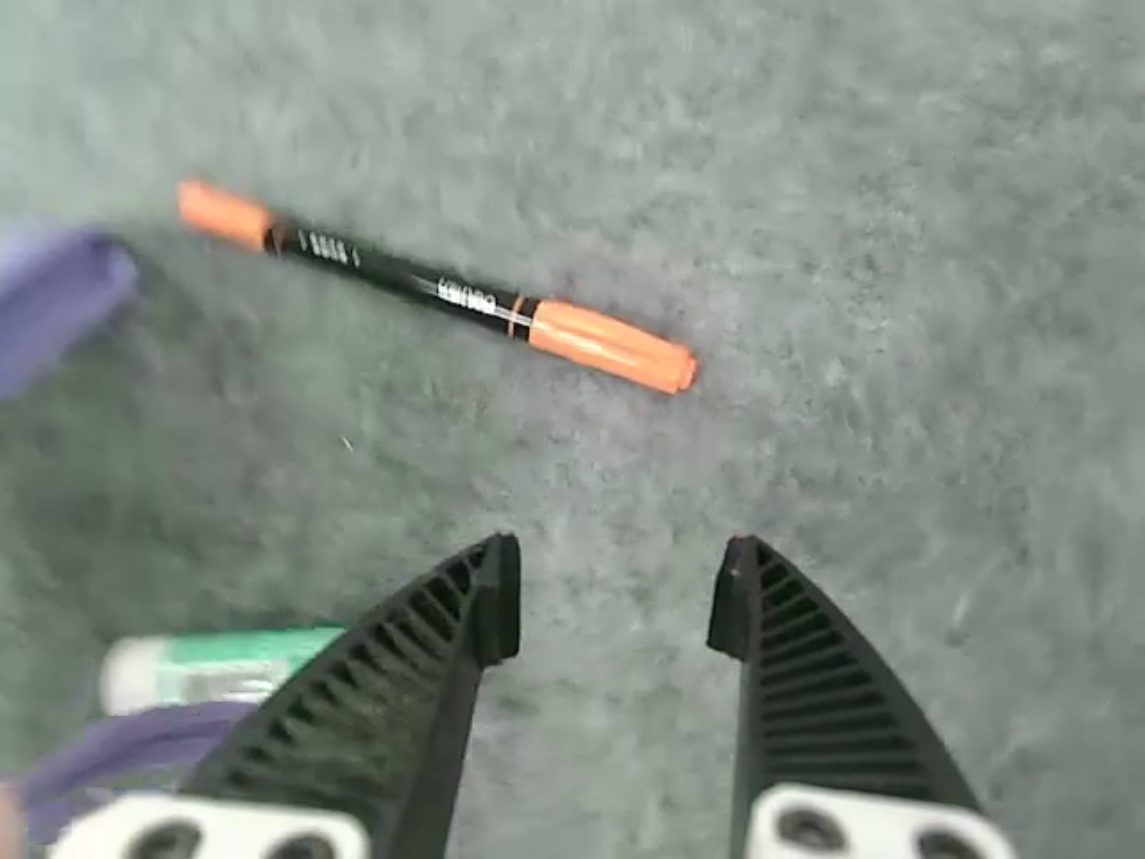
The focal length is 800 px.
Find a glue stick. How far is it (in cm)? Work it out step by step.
Pixel: (217, 668)
Endpoints: (218, 634), (223, 700)
Span in pixels = √((223 − 218)² + (700 − 634)²) = 66 px
Actual span ≈ 1.5 cm
Distance = focal length × actual span ÷ span in pixels = 800 × 1.5 ÷ 66 = 18.2 cm
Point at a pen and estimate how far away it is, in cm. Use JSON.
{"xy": [439, 289], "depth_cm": 20.7}
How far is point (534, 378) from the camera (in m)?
0.206
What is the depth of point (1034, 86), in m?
0.210
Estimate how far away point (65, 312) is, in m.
0.200
